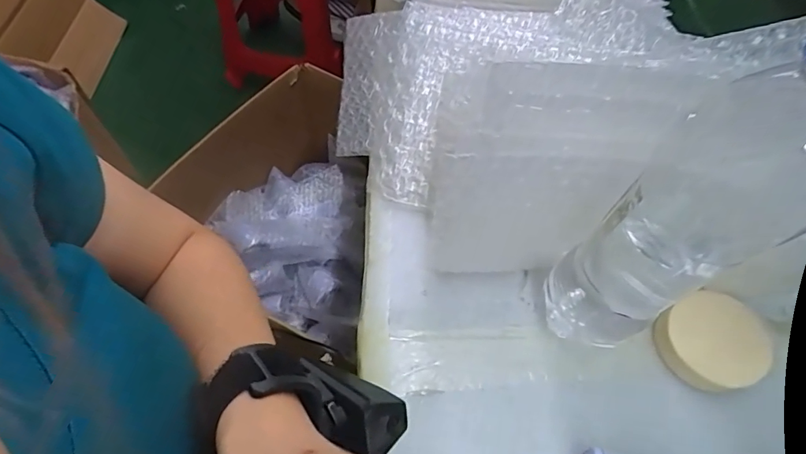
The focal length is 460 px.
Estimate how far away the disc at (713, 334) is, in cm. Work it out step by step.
Edge pixels: (652, 338), (772, 338)
Real span: about 7.9 cm
Span in the image = 772 - 652 = 120 px
Distance from the camera = focal length * real span / span in the image = 460 * 7.9 / 120 = 30.3 cm
